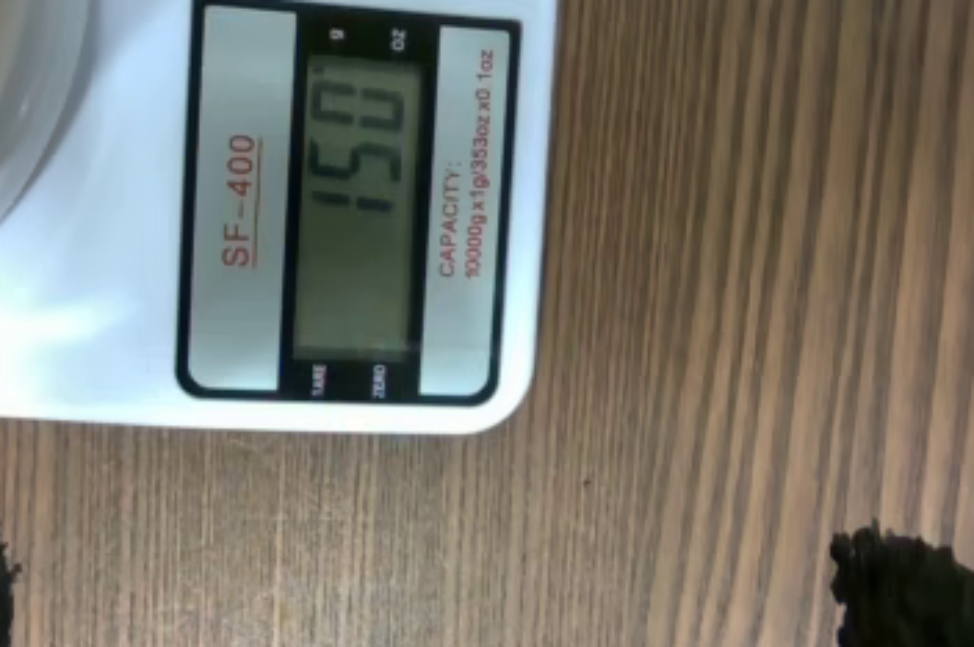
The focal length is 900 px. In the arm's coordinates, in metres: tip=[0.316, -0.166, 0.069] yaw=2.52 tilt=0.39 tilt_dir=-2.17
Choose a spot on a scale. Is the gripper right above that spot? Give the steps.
Scale: at (258, 264)
Spot straight below the gripper: (447, 424)
Error right in the picture ≈ -0.033 m
Error up in the picture ≈ 0.028 m
Picture right, in the arm's axes = (cos(yaw), sin(yaw)) = (cos(2.52), sin(2.52)) = (-0.813, 0.582)
Picture up, in the arm's axes = (-sin(yaw), cos(yaw)) = (-0.582, -0.813)
Move = error right × picture right + error up × picture up = -0.033 × (-0.813, 0.582) + 0.028 × (-0.582, -0.813) = (0.011, -0.042) m
New position = tip + move = (0.316, -0.166) + (0.011, -0.042) = (0.327, -0.208) m
Length of the move = √(0.011² + (-0.042)²) = 0.043 m
Lined up (within 0.02 m)? 0.043 ≥ 0.02, so no
